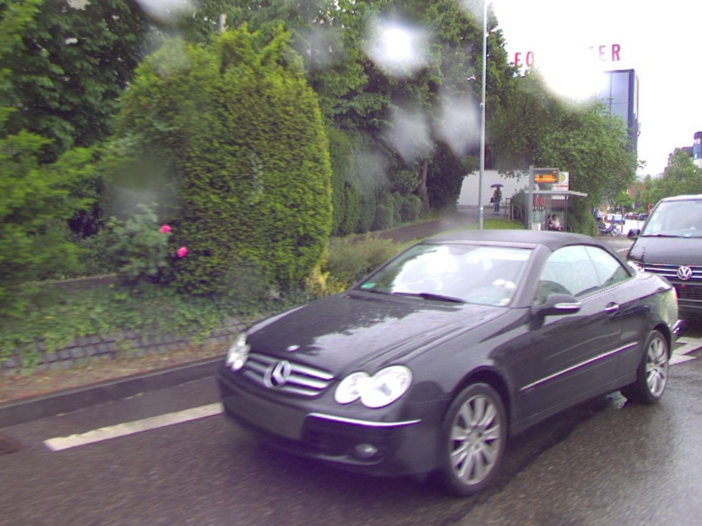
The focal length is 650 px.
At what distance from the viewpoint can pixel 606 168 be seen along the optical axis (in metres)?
33.8

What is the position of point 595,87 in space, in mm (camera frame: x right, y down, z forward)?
(14506, -10060, 38810)

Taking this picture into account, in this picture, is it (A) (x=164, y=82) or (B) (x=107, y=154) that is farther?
(A) (x=164, y=82)

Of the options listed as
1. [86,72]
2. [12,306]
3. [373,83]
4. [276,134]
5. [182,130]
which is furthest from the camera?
[373,83]

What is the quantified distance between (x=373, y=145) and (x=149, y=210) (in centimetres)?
2181

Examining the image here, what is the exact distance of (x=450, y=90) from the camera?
1288 inches

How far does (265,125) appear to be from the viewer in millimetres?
7730

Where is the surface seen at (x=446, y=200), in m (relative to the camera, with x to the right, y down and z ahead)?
(5.96, -3.75, 40.63)

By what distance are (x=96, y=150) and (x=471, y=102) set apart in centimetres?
2865

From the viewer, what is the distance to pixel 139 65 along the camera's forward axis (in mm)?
7860

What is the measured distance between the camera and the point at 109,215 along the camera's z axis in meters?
7.79

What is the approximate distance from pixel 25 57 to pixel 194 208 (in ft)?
20.3

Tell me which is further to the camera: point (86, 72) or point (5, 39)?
point (86, 72)

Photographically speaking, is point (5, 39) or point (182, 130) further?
point (182, 130)

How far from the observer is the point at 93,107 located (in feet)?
39.2

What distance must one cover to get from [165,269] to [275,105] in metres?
2.44

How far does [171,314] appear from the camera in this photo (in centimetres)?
689

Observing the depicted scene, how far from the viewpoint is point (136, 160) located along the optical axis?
7.32m

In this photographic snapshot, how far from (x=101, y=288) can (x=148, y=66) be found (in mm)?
2788

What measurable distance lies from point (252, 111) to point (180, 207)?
1.42 m

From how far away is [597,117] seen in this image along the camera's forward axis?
35.3m

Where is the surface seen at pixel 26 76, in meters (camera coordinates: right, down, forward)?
(-5.64, -3.11, 10.66)

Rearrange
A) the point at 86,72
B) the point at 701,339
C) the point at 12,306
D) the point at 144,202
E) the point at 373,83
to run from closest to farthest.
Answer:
the point at 12,306
the point at 144,202
the point at 701,339
the point at 86,72
the point at 373,83
